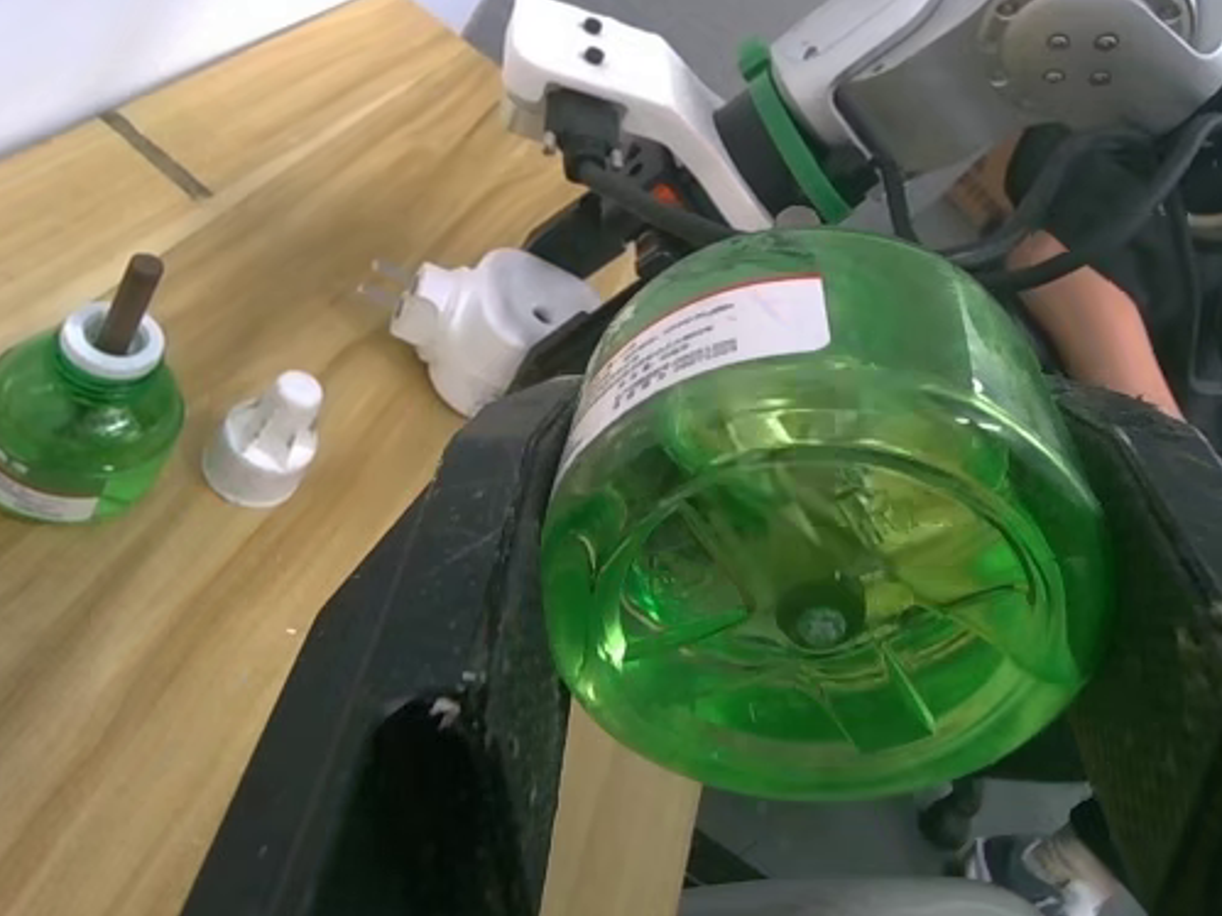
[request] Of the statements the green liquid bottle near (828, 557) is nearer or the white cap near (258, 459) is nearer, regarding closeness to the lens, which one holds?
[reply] the green liquid bottle is nearer
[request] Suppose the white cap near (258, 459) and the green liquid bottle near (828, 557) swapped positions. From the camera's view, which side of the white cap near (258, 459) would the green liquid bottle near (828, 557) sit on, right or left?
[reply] left
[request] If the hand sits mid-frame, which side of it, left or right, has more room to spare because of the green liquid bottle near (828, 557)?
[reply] left
